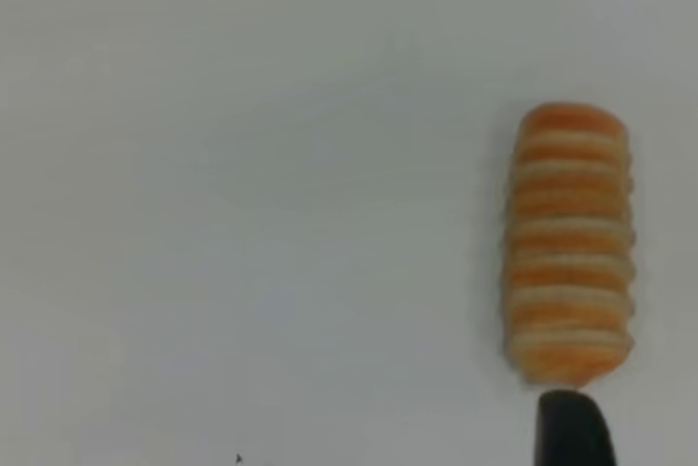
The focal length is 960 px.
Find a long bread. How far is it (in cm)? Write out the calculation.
Pixel: (570, 245)
Endpoints: (568, 103), (568, 387)
Apparent size = 387 − 103 = 284 px
Physical size ≈ 14.8 cm
Distance = focal length × physical size ÷ apparent size = 960 × 14.8 ÷ 284 = 50.0 cm
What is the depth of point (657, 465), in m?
0.471
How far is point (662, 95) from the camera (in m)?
0.542
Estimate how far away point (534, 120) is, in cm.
50.8
